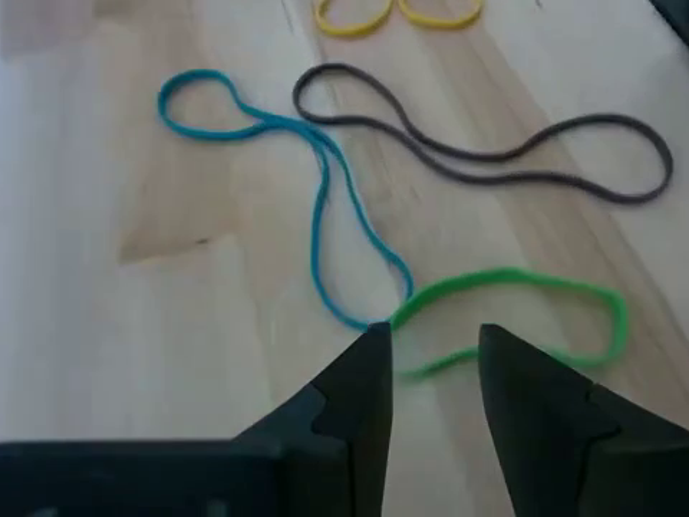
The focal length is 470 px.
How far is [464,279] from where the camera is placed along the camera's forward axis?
5.72 inches

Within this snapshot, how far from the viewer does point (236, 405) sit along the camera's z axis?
0.470ft

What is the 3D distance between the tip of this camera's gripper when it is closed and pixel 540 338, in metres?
0.046

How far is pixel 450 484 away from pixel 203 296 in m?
0.097

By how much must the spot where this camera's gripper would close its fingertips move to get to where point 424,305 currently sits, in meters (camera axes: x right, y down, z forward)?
(0.003, -0.005, 0.038)

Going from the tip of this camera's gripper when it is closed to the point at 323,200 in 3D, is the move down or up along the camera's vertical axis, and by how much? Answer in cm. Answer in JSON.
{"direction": "up", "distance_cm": 4.1}

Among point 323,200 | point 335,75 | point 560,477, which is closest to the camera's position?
point 560,477

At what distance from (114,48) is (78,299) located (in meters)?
0.119

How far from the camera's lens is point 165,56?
0.211 meters

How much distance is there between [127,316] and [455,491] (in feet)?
0.386

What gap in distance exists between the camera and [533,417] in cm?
7.1

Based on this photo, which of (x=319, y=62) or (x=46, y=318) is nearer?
(x=46, y=318)

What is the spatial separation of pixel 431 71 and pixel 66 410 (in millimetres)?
174

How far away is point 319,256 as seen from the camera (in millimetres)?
159

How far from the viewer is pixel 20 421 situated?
0.503 ft

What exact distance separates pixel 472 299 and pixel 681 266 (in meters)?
0.067

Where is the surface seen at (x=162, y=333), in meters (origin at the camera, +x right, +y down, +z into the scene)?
(-0.058, 0.024, 0.157)

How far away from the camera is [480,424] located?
0.128 metres

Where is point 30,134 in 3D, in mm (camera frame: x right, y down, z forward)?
(-128, -51, 204)

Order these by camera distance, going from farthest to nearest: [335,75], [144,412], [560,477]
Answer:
[335,75], [144,412], [560,477]

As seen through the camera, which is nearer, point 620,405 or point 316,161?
point 620,405

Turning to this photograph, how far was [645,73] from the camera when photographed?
6.54 inches

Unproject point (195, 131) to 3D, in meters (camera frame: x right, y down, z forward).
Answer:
(-0.057, -0.049, 0.188)

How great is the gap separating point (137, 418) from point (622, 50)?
0.218m

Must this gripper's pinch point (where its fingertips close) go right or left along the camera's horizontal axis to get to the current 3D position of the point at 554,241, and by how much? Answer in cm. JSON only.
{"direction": "right", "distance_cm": 4.7}

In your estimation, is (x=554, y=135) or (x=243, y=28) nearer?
(x=554, y=135)

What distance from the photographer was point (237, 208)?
0.172 meters
